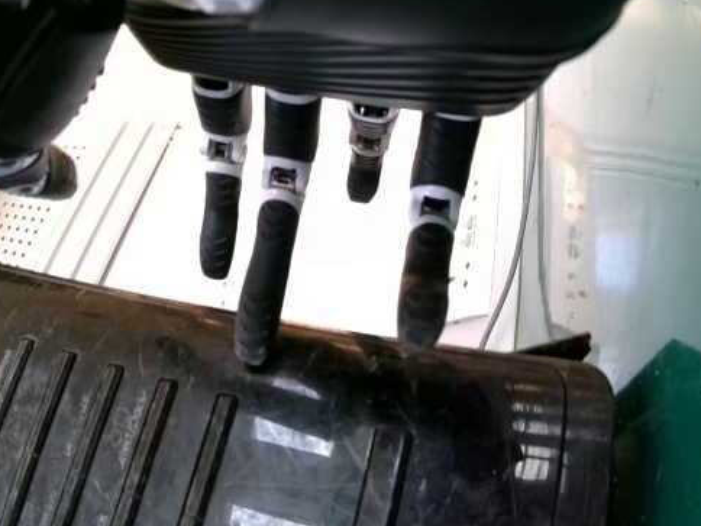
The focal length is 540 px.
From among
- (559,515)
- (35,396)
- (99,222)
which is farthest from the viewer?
(99,222)

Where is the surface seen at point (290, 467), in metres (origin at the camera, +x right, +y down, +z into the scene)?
(-0.013, 0.045, 0.115)

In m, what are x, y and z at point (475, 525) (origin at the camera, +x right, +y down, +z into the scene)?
(0.025, 0.053, 0.100)

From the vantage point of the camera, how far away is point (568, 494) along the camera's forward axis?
9.9 cm

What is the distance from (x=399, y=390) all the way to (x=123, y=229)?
1.683 feet

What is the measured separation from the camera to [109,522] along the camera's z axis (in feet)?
0.38

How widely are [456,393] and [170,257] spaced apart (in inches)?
18.42

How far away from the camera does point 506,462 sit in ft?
0.35

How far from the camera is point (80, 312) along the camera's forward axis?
147 mm

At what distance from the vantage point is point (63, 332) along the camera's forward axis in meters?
0.14

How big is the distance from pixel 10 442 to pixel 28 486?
0.01 meters

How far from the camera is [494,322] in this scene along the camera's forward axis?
413 millimetres

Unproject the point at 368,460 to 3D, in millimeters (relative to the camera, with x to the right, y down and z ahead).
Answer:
(4, 42, 112)

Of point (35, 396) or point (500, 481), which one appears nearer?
point (500, 481)

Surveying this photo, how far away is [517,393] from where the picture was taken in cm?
11.3

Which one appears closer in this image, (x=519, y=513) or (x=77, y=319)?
(x=519, y=513)

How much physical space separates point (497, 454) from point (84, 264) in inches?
21.48

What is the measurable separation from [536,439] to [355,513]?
0.04 m

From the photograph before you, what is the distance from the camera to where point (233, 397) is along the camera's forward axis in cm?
12.6

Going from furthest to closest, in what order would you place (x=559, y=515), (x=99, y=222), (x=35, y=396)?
1. (x=99, y=222)
2. (x=35, y=396)
3. (x=559, y=515)

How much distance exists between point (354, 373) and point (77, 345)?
79mm

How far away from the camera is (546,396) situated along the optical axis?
0.365 ft

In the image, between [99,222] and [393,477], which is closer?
[393,477]
